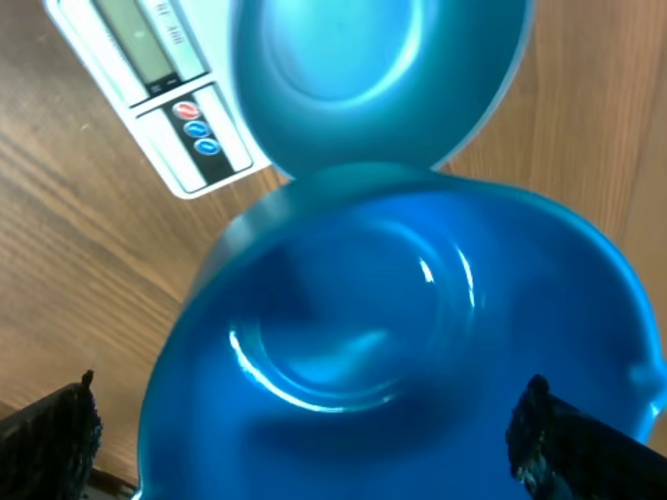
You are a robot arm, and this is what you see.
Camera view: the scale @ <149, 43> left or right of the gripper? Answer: My answer: left.
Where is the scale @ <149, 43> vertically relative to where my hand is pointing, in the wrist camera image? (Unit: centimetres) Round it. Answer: 7 cm up relative to the gripper axis.
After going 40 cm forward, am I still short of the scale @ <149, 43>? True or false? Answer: False.
